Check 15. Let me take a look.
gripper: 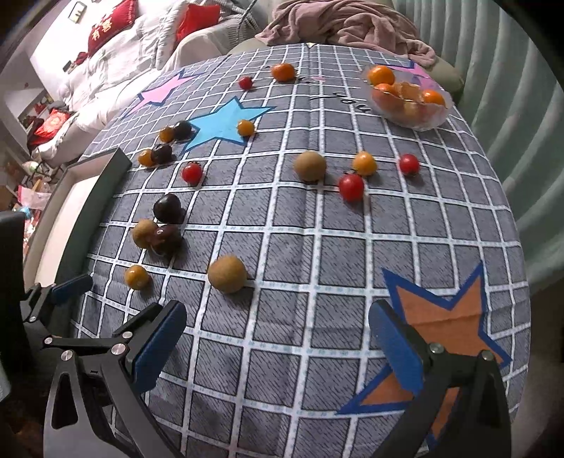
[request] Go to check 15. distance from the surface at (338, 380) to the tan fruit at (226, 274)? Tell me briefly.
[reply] Just about 10.1 cm.
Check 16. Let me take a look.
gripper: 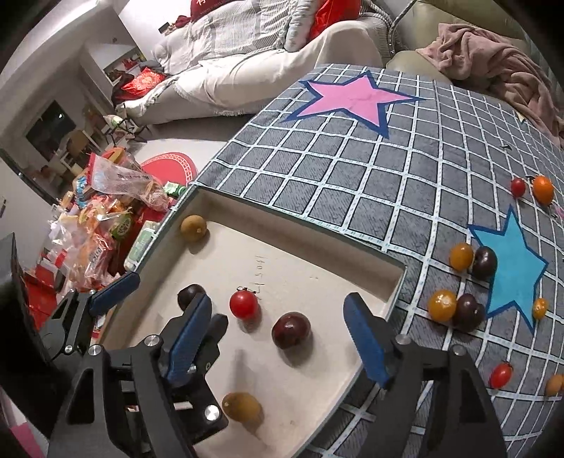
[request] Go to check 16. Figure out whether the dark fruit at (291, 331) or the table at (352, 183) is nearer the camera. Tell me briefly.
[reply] The dark fruit is closer.
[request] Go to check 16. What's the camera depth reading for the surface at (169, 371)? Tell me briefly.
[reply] It's about 6.1 cm away.
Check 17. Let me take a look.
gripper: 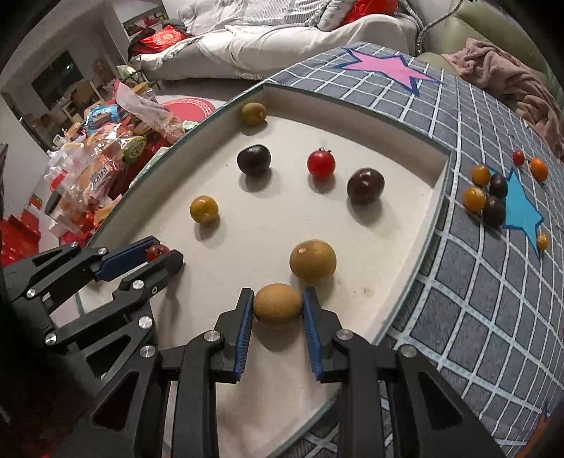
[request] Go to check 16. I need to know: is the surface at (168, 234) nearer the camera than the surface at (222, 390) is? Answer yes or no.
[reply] no
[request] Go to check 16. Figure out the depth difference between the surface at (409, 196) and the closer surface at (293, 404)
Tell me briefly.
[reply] That's about 5.2 cm.
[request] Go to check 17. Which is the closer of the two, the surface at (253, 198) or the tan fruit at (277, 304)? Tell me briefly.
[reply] That would be the tan fruit at (277, 304).
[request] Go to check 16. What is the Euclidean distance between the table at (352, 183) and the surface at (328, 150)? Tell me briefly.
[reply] roughly 6.0 cm
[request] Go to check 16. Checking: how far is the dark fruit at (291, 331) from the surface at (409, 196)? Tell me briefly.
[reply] It comes to 16.1 cm.
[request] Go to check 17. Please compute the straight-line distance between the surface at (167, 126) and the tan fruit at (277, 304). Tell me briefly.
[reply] I'd say 63.1 cm.
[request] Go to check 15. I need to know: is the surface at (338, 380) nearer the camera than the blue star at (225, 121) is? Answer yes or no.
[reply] yes
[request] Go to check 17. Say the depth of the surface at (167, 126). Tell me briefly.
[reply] 50.8 cm.
